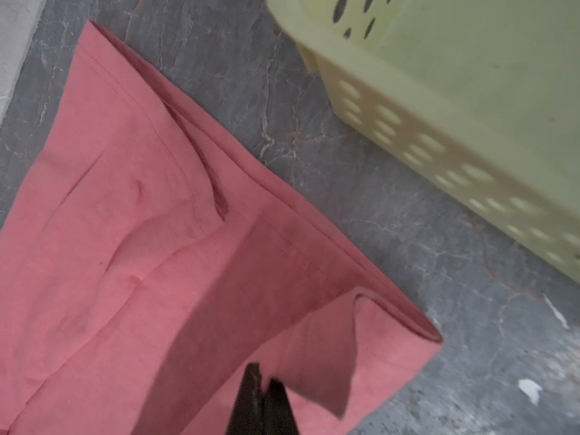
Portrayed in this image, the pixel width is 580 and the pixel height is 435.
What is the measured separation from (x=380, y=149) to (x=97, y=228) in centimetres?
18.9

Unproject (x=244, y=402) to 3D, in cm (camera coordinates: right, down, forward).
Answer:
(-1.2, 4.4, 6.8)

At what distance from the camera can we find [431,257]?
137 millimetres

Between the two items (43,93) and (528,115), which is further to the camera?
(43,93)

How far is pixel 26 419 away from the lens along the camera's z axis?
8.12 inches

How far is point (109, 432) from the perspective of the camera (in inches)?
7.32

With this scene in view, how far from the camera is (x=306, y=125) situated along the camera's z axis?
0.492 feet

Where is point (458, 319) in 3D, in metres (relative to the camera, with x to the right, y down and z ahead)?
(0.077, 0.045, 0.134)

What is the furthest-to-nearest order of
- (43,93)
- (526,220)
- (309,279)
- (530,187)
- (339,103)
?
(43,93) > (309,279) > (339,103) > (526,220) > (530,187)

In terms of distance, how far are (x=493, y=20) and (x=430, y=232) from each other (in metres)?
0.088

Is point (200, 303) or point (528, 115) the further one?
point (200, 303)

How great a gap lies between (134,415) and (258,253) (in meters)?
0.146

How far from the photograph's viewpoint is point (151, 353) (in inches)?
6.95

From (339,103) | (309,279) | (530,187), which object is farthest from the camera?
(309,279)

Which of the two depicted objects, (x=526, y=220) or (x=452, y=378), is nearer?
(x=526, y=220)

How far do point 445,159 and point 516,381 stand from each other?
107 mm

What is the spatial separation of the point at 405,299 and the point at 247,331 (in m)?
0.087

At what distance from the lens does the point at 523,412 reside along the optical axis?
0.424 feet

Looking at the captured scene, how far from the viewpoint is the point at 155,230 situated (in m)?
0.169

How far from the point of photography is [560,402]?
126mm

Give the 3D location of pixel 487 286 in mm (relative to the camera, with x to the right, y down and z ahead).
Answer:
(88, 29, 132)

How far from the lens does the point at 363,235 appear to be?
0.144 meters

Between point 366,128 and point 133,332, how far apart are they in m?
0.189
